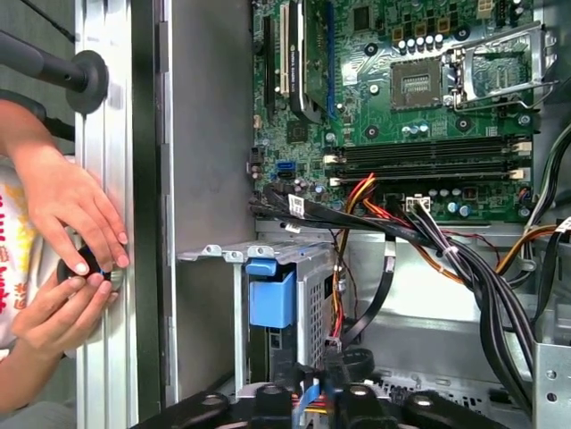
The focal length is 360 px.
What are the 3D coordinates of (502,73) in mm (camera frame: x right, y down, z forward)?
(172, -113, 275)

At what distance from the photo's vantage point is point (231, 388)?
0.952ft

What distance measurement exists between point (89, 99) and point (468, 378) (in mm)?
543

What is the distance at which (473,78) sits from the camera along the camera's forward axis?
0.928 ft

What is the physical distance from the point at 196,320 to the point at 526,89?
0.303 m

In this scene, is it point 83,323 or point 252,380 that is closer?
point 252,380

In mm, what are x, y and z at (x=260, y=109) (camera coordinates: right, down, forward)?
(-23, -110, 359)

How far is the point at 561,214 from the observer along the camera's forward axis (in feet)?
0.890

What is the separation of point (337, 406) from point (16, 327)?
0.440m

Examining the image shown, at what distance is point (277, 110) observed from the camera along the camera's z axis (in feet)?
1.158

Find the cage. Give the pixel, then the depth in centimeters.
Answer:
(308, 296), 22.5 centimeters

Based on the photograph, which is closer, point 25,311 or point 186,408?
point 186,408

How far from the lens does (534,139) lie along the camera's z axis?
279 millimetres

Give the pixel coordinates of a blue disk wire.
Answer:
(308, 399)

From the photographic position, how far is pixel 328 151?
31.6cm

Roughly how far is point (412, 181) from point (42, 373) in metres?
0.558

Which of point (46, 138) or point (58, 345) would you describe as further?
point (46, 138)

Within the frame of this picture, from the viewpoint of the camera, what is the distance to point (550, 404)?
0.503 ft

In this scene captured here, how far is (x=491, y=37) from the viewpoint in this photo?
10.56 inches
